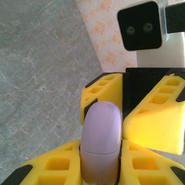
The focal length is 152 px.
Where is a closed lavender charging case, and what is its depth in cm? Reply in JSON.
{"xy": [100, 142], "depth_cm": 6.9}
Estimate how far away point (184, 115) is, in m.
0.086
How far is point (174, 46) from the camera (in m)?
0.146
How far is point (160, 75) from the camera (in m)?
0.146
